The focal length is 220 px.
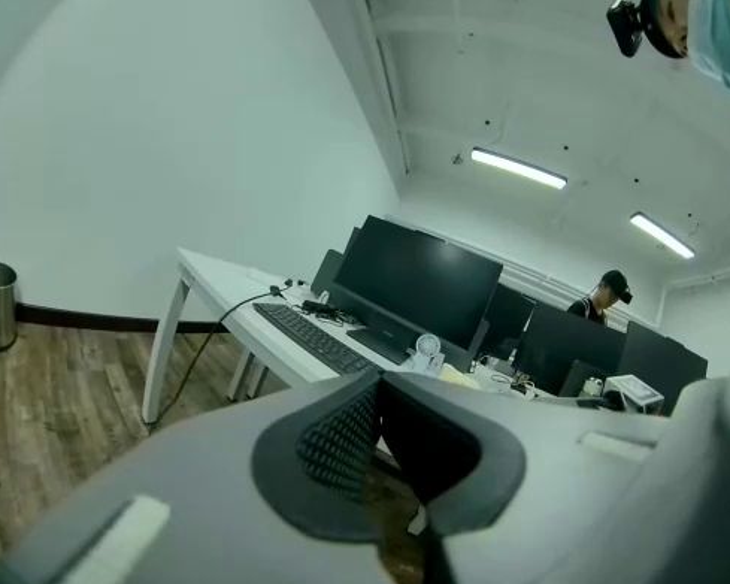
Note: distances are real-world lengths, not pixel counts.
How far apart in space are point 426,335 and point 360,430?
598 mm

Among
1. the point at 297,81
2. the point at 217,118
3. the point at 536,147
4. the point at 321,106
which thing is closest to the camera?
the point at 217,118

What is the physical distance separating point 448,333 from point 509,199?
3680 millimetres

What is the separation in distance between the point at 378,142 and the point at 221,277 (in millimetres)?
2854

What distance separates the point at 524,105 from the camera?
1.717 m

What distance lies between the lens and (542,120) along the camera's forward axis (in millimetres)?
1752

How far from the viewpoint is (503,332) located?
3.555ft

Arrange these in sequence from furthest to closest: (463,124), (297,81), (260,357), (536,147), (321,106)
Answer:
1. (463,124)
2. (536,147)
3. (321,106)
4. (297,81)
5. (260,357)

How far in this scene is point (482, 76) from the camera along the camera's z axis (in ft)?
5.493

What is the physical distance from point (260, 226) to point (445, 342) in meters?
1.598

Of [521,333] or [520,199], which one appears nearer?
[521,333]

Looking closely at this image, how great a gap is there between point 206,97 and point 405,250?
1414 millimetres

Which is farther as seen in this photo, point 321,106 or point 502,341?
point 321,106

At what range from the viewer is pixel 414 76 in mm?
2101

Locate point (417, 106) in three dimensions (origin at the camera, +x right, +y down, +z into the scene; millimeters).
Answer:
(746, -2680, 2561)

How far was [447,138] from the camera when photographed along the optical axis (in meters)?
2.662

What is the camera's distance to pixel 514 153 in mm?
2407

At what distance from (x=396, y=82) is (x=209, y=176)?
2805 mm

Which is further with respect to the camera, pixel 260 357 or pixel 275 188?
pixel 275 188

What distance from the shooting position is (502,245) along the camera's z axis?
314.3cm

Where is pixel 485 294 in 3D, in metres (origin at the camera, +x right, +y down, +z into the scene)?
(0.383, 0.017, 0.663)

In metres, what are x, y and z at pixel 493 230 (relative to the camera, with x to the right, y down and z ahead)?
(2.074, -0.950, 3.209)

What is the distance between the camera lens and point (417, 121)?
108.54 inches
